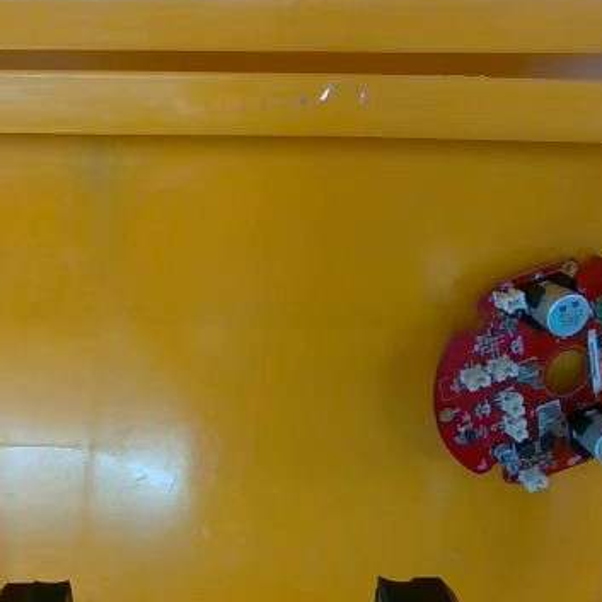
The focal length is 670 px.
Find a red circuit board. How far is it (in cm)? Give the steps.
Location: (471, 428)
Opposite edges: (456, 458), (594, 316)
Apparent size = √((594 - 456)² + (458 - 316)²) = 198 px
Real size ≈ 7.4 cm
Distance = focal length × real size / apparent size = 670 × 7.4 / 198 = 25.0 cm
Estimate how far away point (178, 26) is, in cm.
15.6
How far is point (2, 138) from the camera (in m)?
0.229
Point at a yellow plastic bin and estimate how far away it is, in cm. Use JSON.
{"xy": [164, 193], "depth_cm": 23.6}
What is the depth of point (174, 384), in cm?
26.5
